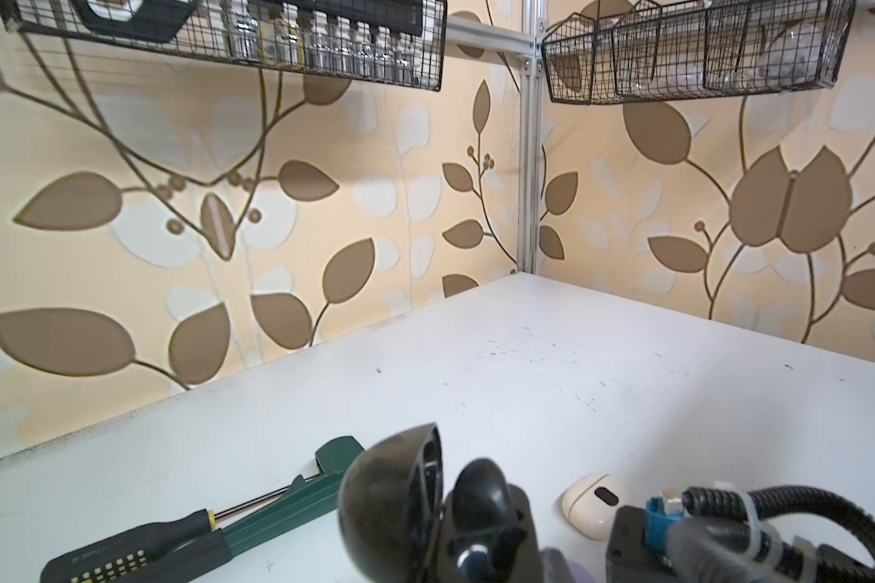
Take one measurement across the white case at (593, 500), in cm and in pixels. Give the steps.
Real span: about 5.0 cm
Endpoints: (576, 529), (610, 475)
Span in the image = sqrt((610 - 576)^2 + (529 - 475)^2) = 64 px
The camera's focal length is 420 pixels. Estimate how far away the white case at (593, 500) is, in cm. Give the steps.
Depth = focal length * real span / span in the image = 420 * 5.0 / 64 = 32.8 cm
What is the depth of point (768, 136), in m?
0.606
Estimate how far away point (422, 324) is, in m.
0.665
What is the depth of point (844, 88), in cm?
53.8
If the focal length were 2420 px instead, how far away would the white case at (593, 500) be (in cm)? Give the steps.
Depth = focal length * real span / span in the image = 2420 * 5.0 / 64 = 189.1 cm
